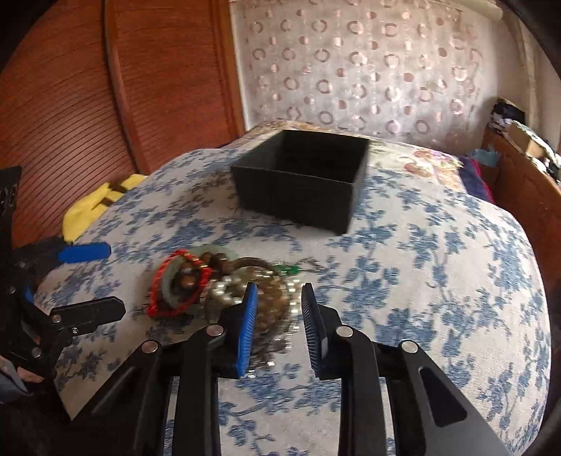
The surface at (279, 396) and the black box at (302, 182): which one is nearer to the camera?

The surface at (279, 396) is the nearer one.

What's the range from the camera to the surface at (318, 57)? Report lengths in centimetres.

143.9 cm, roughly.

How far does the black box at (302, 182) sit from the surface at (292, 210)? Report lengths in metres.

About 0.037 m apart.

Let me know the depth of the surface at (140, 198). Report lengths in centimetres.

Roughly 31.6 cm.

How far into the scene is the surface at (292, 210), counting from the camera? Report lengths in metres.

It's about 0.213 m away.

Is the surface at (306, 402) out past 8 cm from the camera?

Yes.

